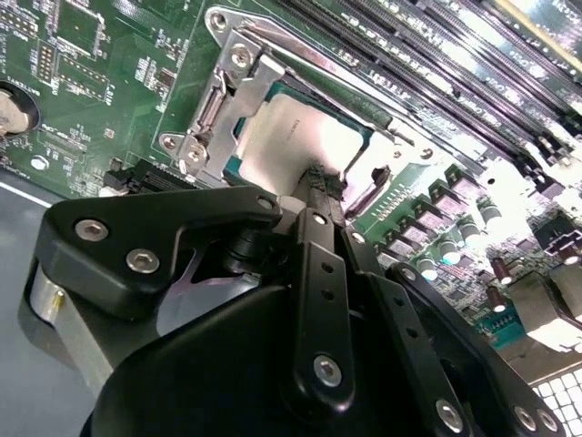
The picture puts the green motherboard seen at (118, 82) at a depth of 5.6 in.
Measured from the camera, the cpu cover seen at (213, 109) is 5.5 in away.
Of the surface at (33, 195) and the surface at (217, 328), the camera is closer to the surface at (217, 328).
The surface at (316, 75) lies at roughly 5.1 in from the camera.
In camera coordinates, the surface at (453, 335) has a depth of 3.9 in.
